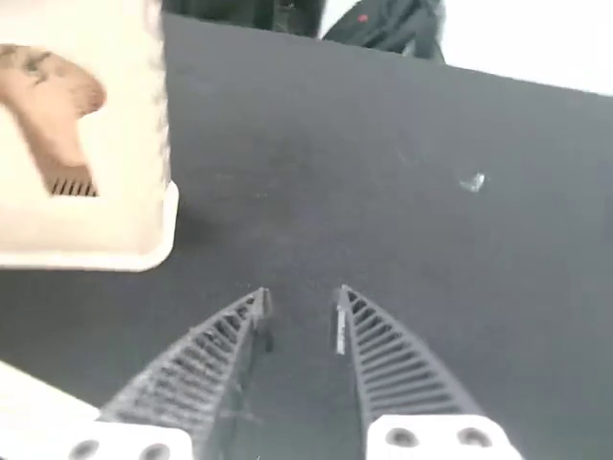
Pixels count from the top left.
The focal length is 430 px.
- In this image, which is closer: the surface at (x=331, y=375) or the surface at (x=589, y=250)?
= surface at (x=331, y=375)
- Please identify which of the surface at (x=229, y=134) and the surface at (x=301, y=304) is nearest the camera.
= surface at (x=301, y=304)
- Give me the range from the camera to the basket at pixel (x=85, y=192). [m]
= 0.21
